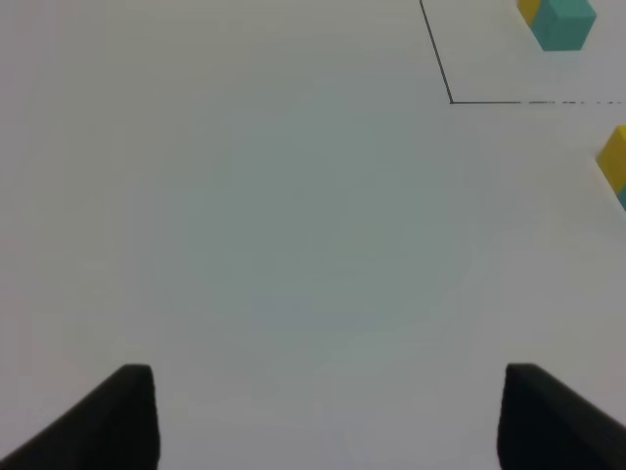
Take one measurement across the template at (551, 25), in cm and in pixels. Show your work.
Real size ≈ 5.5 cm
Edge pixels: (528, 25), (592, 25)
Size in pixels = 592 − 528 = 64 px
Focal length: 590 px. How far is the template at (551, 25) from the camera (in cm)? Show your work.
Depth = focal length × real size / size in pixels = 590 × 5.5 / 64 = 50.7 cm
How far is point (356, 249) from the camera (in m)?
0.37
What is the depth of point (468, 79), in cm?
48.6
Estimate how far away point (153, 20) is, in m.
0.51
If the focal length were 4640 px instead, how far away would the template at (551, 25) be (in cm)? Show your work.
Depth = focal length × real size / size in pixels = 4640 × 5.5 / 64 = 398.8 cm
